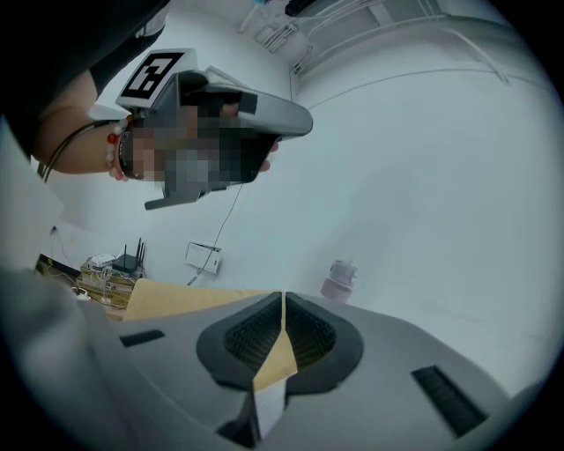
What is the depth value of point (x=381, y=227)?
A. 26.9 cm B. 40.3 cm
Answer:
B. 40.3 cm
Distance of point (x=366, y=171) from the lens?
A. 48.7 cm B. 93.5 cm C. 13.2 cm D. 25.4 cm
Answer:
A. 48.7 cm
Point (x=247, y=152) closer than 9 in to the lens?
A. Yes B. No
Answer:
A. Yes
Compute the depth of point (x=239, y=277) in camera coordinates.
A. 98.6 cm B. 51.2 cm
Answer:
A. 98.6 cm
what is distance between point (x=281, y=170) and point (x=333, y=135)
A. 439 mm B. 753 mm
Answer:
A. 439 mm
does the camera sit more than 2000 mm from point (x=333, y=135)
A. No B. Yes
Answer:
A. No
